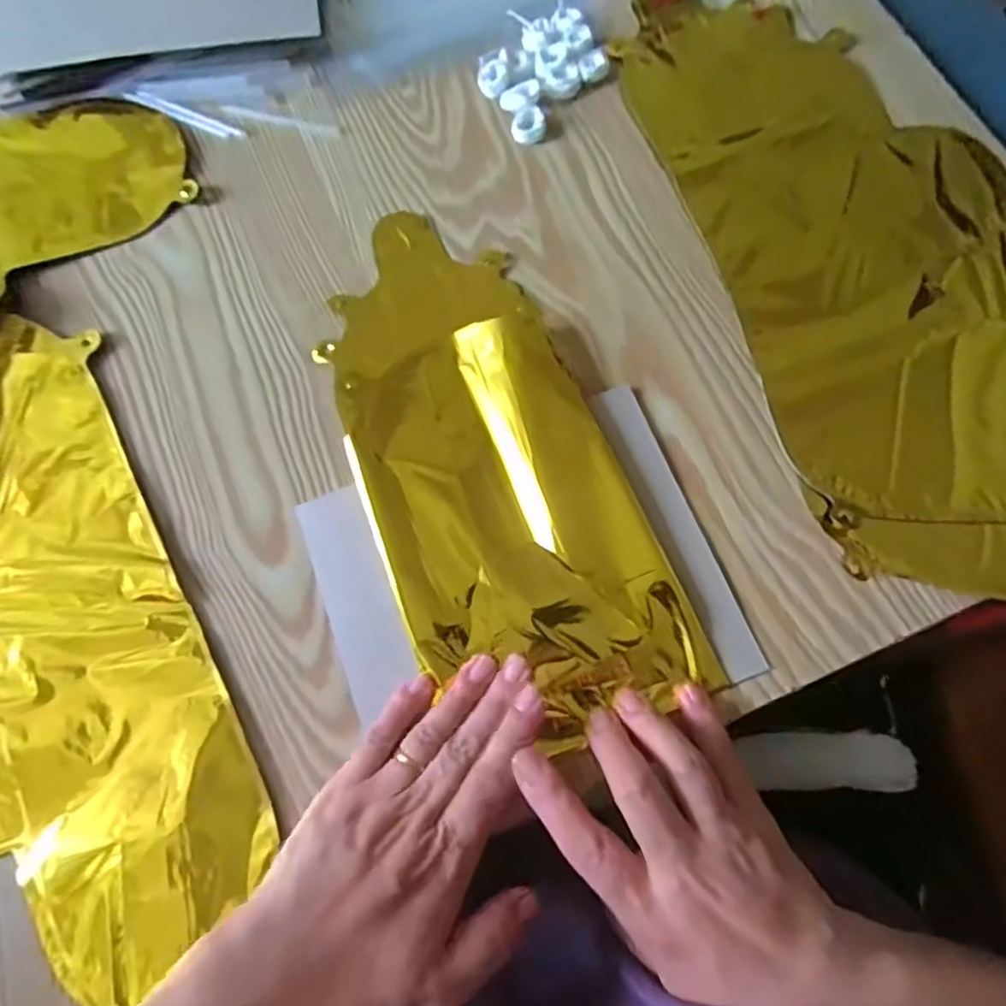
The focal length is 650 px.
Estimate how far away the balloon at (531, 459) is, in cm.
34.7
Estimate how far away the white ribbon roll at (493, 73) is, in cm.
42.4
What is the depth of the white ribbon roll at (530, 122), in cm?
41.2
